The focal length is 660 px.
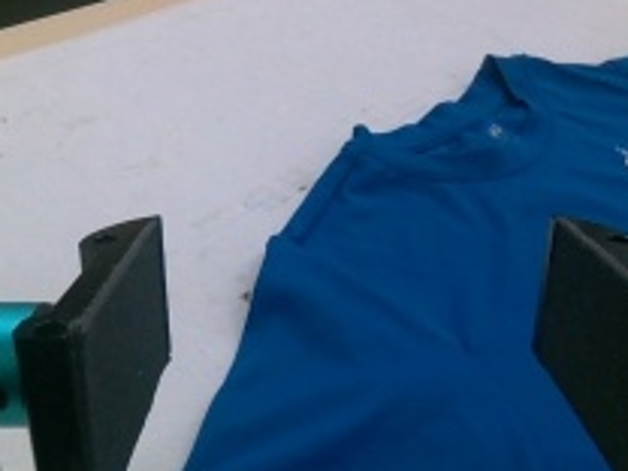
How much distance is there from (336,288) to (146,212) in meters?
0.097

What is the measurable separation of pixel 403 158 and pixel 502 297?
0.091 m

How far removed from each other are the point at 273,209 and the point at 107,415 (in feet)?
0.732

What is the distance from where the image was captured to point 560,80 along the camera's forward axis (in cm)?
39.9

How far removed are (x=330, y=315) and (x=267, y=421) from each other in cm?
4.9

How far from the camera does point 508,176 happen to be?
0.326 m

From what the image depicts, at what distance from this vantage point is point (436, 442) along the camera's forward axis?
0.685 feet

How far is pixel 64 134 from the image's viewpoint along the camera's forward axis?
334 millimetres

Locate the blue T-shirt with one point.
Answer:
(502,348)

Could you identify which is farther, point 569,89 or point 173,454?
point 569,89

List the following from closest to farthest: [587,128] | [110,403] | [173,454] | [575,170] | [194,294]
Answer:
1. [110,403]
2. [173,454]
3. [194,294]
4. [575,170]
5. [587,128]

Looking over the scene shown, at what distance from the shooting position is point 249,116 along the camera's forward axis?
361 millimetres

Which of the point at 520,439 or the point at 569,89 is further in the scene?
the point at 569,89

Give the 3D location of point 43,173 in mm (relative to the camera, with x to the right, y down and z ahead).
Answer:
(-128, -29, 308)

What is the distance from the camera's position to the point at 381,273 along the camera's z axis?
26.5 centimetres

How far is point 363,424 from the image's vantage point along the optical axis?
0.696 feet

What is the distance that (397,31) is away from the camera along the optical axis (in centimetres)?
46.1

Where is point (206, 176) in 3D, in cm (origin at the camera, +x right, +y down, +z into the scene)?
(-5.2, -2.8, 31.5)
